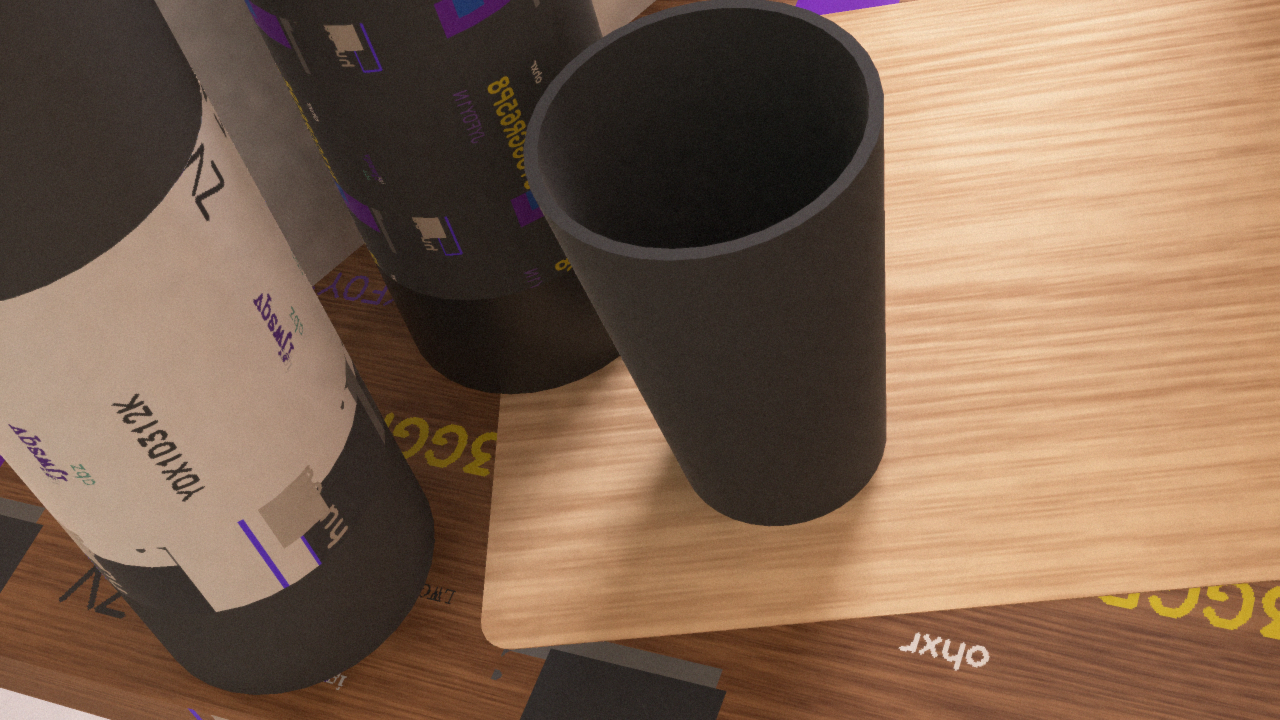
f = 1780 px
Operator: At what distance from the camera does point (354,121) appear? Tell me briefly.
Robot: 15.9 inches, roughly.
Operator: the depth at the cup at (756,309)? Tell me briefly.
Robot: Depth: 14.1 inches.
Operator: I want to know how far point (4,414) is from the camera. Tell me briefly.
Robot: Looks like 13.8 inches.
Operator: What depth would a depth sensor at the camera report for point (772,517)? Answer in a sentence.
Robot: I'd estimate 17.0 inches.
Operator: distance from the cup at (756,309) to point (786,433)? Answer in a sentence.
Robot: The distance is about 2.0 inches.
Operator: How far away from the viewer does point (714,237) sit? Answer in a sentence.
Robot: I'd estimate 17.0 inches.
